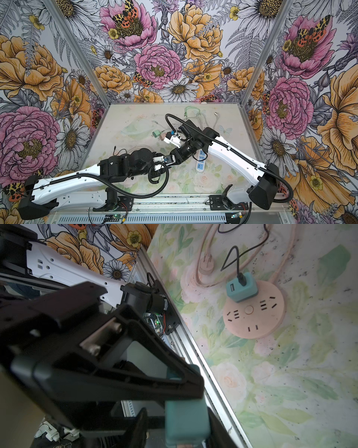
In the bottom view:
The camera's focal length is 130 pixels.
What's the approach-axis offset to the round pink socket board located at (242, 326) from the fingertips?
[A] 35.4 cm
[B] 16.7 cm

[B]

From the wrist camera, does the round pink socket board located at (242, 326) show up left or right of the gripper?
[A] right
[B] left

[A]

